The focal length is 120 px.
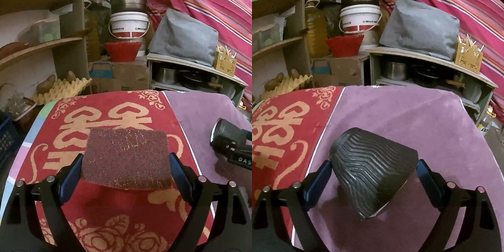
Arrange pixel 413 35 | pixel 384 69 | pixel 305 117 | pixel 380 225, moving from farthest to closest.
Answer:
pixel 384 69, pixel 413 35, pixel 305 117, pixel 380 225

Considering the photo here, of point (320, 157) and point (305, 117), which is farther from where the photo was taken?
point (305, 117)

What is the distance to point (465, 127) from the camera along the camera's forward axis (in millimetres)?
204

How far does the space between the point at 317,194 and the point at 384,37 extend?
2.865 feet

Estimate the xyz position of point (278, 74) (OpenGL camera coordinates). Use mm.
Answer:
(-644, 344, -522)

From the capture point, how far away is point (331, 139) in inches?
7.00

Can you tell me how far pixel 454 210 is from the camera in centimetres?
4.5

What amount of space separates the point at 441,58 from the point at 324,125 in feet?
2.169

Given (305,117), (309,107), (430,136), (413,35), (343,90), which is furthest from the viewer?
(413,35)

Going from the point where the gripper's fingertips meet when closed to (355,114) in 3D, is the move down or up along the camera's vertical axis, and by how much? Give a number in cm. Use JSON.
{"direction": "up", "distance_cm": 6.0}

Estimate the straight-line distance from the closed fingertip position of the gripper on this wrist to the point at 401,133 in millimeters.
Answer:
78

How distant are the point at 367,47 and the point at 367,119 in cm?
70.0

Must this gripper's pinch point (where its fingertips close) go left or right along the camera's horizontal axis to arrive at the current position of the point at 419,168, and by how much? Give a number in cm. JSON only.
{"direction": "right", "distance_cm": 4.5}

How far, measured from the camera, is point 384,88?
0.981ft

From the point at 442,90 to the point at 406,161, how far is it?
300 mm

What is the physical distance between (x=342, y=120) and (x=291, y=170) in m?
0.124

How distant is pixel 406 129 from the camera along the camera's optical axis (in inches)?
7.72

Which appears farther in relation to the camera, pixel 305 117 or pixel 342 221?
pixel 305 117

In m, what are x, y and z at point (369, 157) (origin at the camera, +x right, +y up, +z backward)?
(-0.008, -0.029, -0.105)

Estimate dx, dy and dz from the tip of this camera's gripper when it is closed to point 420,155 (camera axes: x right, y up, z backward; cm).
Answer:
(6.5, -0.4, -3.0)

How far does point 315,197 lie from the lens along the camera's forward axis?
69 millimetres

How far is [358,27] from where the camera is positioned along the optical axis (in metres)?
0.576

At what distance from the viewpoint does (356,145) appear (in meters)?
0.112

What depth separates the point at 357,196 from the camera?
8.5cm

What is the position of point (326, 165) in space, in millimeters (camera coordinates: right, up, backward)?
(-47, -36, -98)

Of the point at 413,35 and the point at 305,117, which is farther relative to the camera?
the point at 413,35

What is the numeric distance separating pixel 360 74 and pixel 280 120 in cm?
41.3
